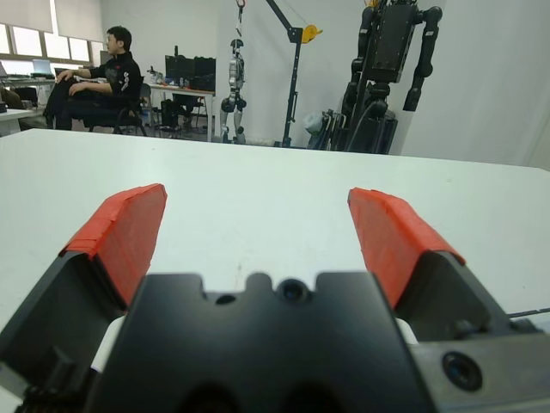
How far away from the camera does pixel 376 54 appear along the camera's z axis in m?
1.624

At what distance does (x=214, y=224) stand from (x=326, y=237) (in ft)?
0.399

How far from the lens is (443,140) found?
2457 millimetres

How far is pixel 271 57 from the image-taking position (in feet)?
8.462

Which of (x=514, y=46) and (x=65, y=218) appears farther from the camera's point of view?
(x=514, y=46)

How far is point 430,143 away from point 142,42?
339.5 centimetres

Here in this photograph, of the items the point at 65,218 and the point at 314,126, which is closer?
the point at 65,218

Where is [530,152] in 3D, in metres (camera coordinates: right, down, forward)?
(2.549, -0.597, 2.343)

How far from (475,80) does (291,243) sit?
296.7 cm

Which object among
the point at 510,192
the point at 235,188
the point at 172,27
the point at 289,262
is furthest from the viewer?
the point at 172,27

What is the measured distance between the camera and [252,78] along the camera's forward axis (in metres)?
2.680

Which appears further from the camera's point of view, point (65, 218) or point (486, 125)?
point (486, 125)

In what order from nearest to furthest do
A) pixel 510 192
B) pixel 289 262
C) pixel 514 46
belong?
pixel 289 262
pixel 510 192
pixel 514 46

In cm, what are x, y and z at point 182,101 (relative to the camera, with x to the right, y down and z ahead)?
(-91.8, -139.2, 312.2)

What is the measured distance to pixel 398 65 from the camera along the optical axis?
1.639 m

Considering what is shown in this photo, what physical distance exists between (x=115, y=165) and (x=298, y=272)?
0.357 meters

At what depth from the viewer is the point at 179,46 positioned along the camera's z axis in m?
3.031

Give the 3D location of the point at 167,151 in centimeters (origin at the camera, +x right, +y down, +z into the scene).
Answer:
(-19.1, -13.6, 53.9)

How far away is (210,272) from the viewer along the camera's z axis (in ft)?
0.687

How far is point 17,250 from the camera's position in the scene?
0.682ft

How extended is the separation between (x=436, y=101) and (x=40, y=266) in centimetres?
300.4

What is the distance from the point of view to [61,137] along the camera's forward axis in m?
0.557

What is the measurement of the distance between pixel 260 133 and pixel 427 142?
1668 mm
